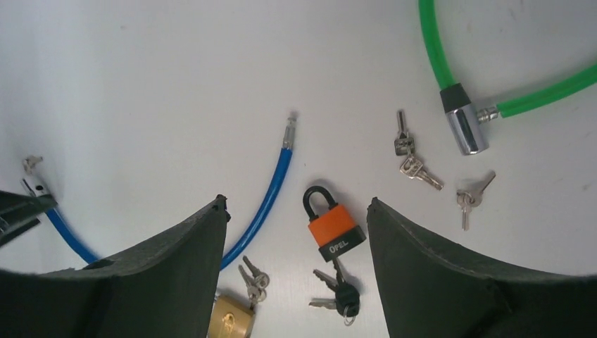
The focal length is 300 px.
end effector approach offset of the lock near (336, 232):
5.5 centimetres
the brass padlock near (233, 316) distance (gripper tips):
27.2 centimetres
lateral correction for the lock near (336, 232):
right
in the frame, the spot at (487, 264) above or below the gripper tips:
below
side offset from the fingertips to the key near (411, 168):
10.4 centimetres to the right
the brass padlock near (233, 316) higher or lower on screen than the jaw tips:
lower
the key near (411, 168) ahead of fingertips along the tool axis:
9.6 centimetres
